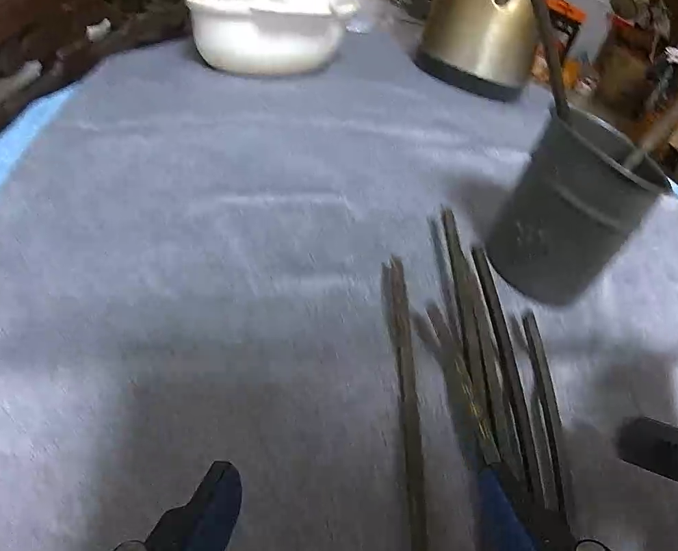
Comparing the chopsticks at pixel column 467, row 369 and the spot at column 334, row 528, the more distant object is the chopsticks at pixel column 467, row 369.
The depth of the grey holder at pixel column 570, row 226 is 0.200m.
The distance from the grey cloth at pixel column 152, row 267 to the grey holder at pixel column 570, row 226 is 0.217m.
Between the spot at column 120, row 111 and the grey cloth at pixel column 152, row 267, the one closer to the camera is the grey cloth at pixel column 152, row 267.
